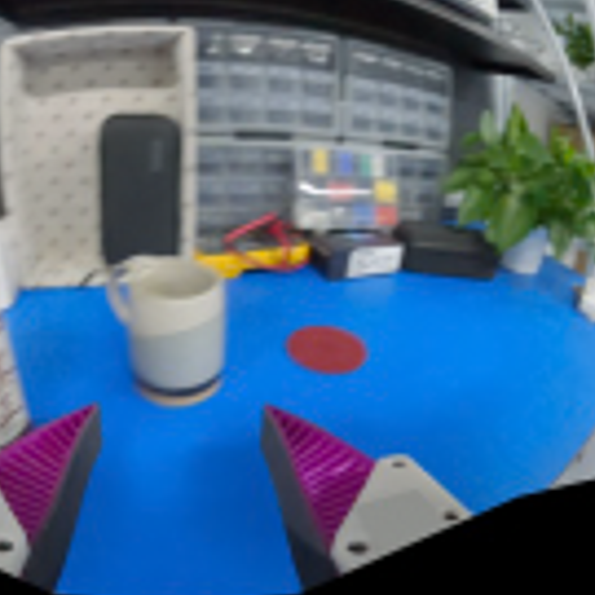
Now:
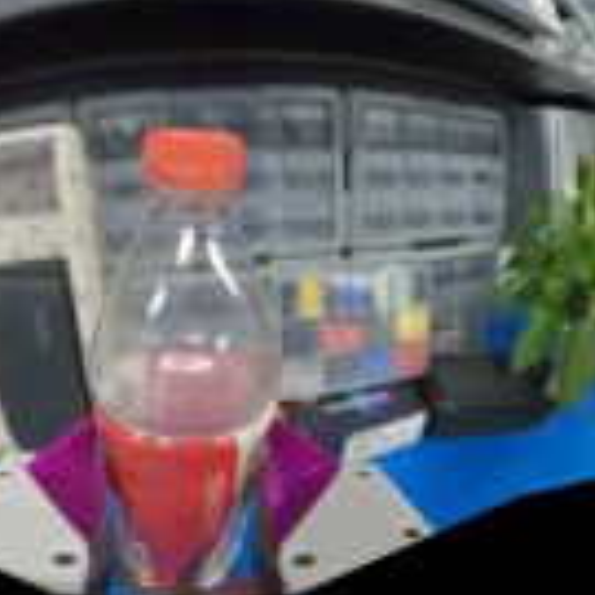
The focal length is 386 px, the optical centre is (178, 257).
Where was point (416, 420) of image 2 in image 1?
[396, 251]
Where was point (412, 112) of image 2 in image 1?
[385, 57]
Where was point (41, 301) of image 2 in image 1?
[160, 136]
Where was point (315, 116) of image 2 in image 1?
[323, 50]
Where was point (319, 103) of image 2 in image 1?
[327, 42]
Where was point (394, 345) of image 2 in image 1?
[374, 203]
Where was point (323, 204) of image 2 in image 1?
[326, 106]
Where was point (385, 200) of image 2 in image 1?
[365, 110]
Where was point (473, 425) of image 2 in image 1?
[437, 263]
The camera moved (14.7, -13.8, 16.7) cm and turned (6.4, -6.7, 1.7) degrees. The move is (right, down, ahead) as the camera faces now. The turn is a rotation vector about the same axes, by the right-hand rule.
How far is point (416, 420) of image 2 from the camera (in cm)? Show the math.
Same point in image 1: (396, 251)
Lens distortion: too large to triangulate
Depth by eye ≈ 32.6 cm
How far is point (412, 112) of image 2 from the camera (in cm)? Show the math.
Same point in image 1: (385, 57)
Lens distortion: too large to triangulate
Depth by eye ≈ 36.4 cm
